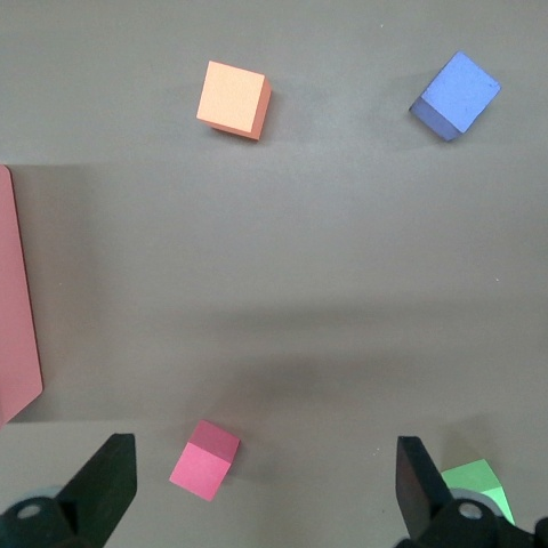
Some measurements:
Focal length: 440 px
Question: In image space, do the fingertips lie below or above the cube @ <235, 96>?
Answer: below

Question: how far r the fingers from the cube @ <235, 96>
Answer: 39.0 cm

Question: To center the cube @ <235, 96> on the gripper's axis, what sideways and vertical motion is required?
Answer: 5.3 cm to the left, then 22.5 cm up

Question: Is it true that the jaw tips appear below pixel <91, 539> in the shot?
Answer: no

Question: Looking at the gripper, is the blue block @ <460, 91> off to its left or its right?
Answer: right

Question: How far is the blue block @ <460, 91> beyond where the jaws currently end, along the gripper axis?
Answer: 30.3 cm

